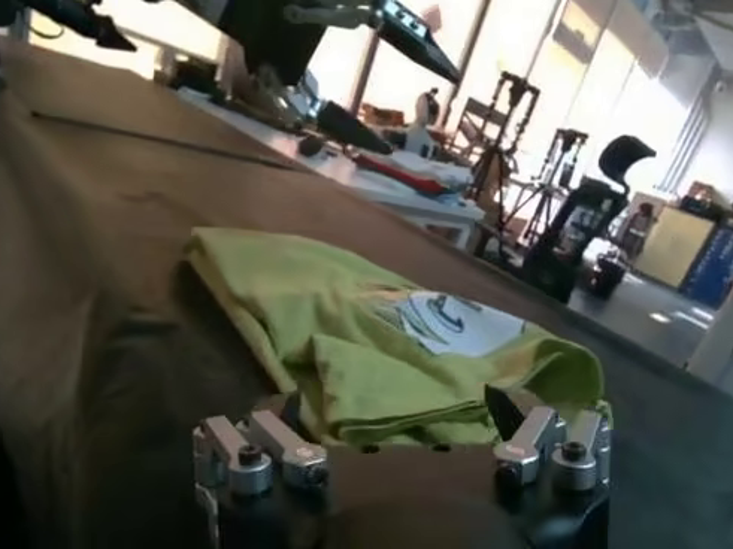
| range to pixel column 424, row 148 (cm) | 326.7 |
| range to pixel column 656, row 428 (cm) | 40.2 |
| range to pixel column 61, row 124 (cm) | 70.7 |
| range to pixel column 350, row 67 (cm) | 428.6 |
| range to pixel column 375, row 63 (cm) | 442.0 |
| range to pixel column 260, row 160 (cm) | 94.3 |
